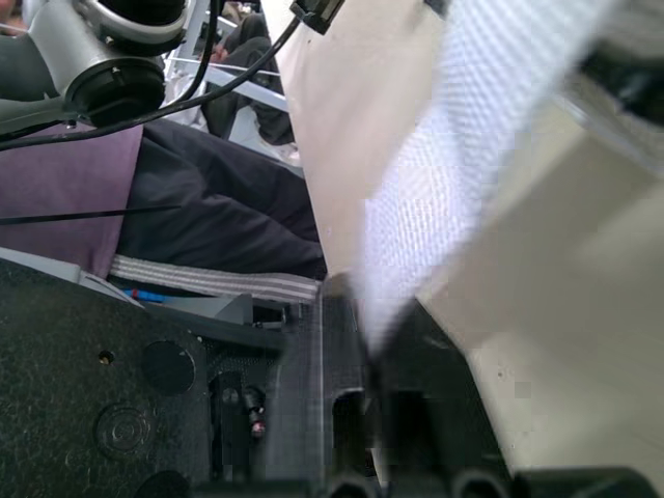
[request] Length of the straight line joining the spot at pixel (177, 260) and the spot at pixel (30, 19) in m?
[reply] Around 0.429 meters, point to point.
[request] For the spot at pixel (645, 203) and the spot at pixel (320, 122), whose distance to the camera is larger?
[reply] The spot at pixel (320, 122) lies farther out.
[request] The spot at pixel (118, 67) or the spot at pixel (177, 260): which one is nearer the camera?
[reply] The spot at pixel (118, 67) sits closer.
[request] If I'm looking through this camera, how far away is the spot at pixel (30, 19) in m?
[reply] I'd estimate 0.229 meters.
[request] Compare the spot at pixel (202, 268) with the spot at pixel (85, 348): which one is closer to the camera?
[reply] The spot at pixel (85, 348) is nearer.
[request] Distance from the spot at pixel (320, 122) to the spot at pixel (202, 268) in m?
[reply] Approximately 0.473 meters.
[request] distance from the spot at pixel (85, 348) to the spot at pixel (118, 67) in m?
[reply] Around 0.158 meters, point to point.
